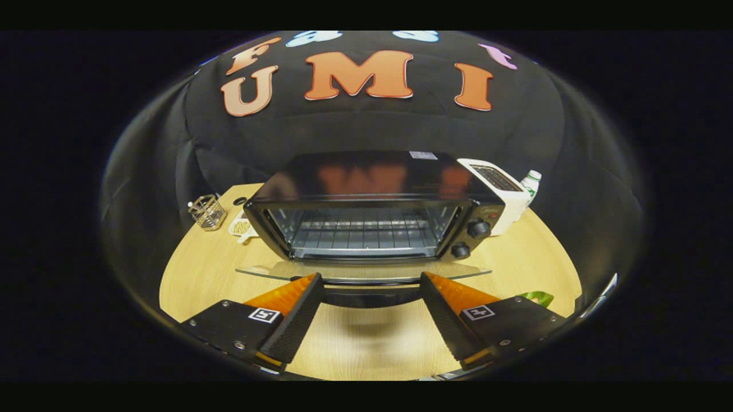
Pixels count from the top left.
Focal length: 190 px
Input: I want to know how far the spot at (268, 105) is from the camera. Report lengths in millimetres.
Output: 496
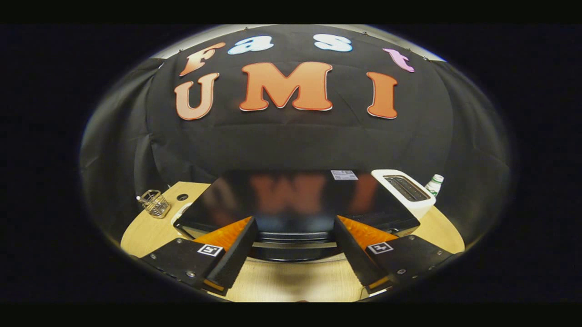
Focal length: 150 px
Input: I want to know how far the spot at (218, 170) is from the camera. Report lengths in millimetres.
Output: 663
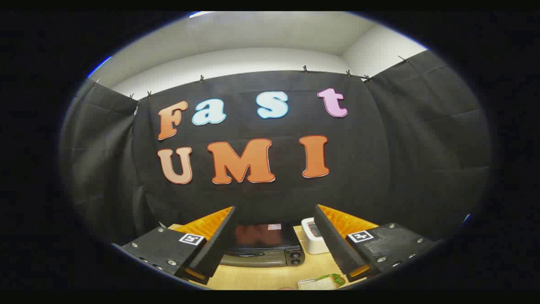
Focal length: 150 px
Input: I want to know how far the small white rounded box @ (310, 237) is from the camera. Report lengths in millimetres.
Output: 420
